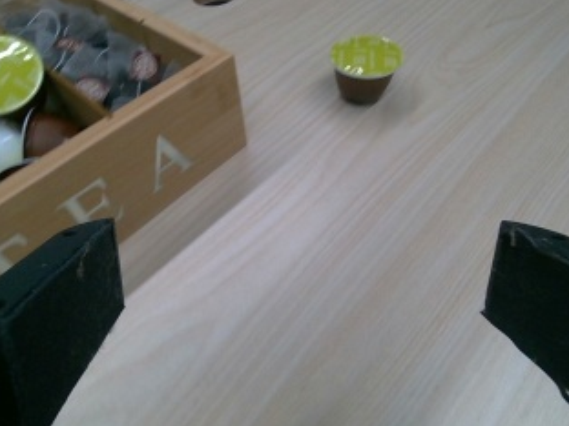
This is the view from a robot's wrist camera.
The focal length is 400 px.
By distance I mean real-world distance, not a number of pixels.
[INFO] line length the point at 513,304 to the point at 431,314: 0.136 m.
[INFO] the point at 243,394 z distance from camera: 0.193 m.
[INFO] camera range gap the point at 168,55 over the point at 513,304: 0.175 m.
[INFO] the point at 431,314 depth estimate: 0.215 m.
[INFO] depth at the point at 289,308: 0.219 m.
